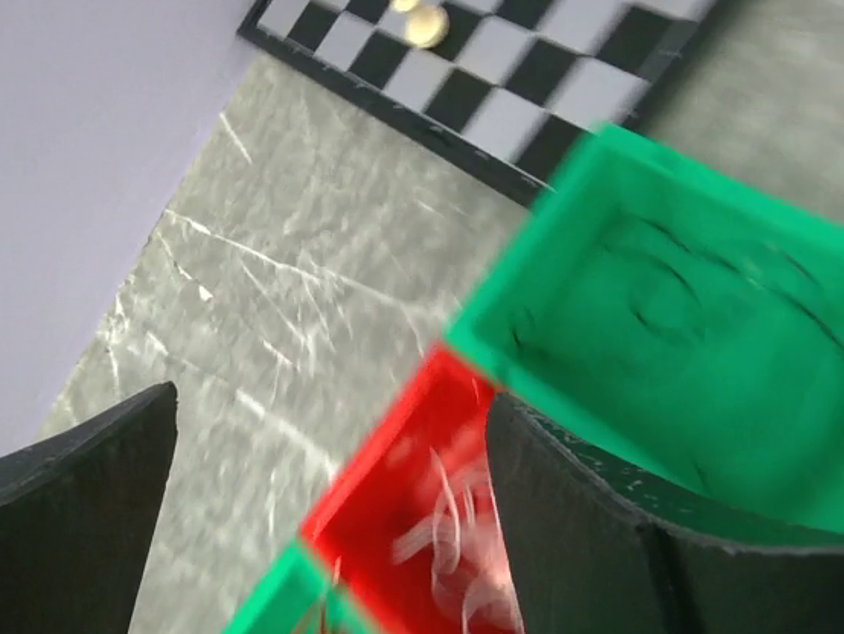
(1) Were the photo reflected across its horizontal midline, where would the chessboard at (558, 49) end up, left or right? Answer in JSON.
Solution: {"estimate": "right"}
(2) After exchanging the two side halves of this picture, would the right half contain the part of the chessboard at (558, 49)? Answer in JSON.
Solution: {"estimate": "no"}
